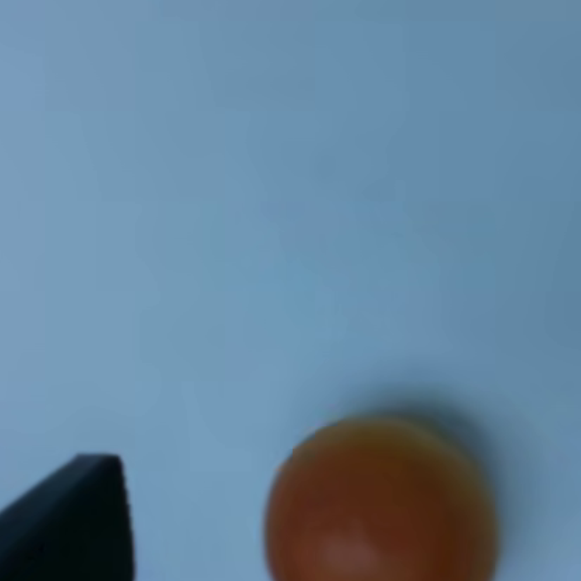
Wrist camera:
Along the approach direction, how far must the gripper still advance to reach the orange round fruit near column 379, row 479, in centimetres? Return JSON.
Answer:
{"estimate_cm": 7.9}
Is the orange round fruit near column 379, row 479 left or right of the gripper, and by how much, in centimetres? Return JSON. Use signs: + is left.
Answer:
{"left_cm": 1.1}
